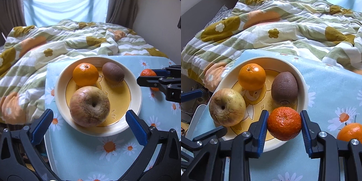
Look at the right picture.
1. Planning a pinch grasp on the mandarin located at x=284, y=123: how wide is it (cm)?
3.6 centimeters
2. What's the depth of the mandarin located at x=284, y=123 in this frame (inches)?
3.9 inches
